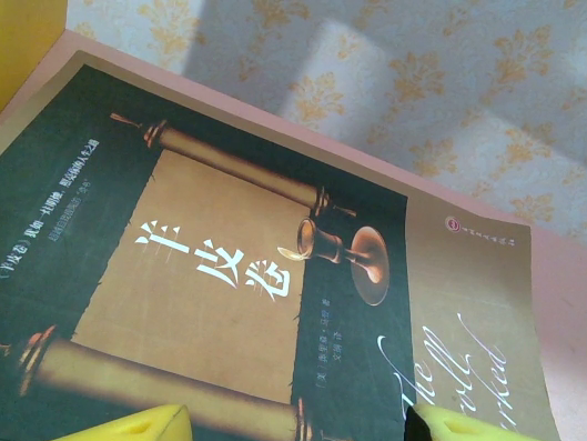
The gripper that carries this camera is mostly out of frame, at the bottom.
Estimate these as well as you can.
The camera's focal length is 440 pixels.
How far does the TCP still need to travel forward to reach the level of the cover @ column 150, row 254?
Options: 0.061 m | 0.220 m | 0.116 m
0.061 m
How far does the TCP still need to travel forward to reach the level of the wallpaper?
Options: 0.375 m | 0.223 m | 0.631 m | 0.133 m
0.375 m
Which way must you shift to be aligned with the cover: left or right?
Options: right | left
left
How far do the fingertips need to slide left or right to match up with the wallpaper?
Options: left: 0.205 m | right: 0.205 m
right: 0.205 m
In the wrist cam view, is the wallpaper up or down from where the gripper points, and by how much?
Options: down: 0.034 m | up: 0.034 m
up: 0.034 m
